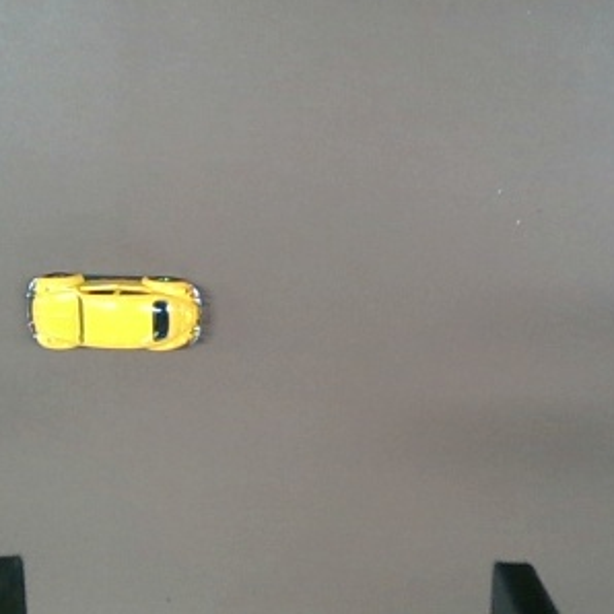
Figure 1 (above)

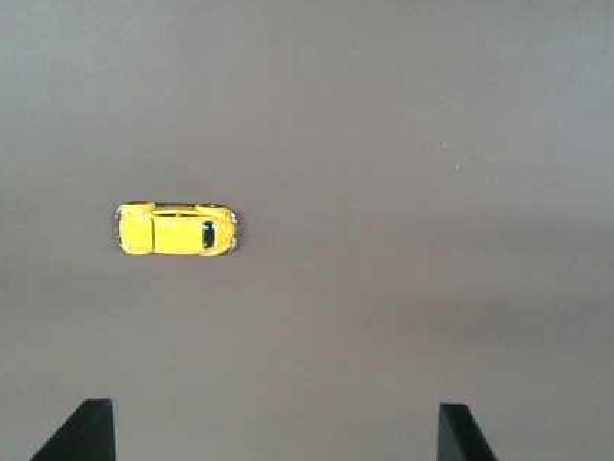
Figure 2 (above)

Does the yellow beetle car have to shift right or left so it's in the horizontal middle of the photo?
right
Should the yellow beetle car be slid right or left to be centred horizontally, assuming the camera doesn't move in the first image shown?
right
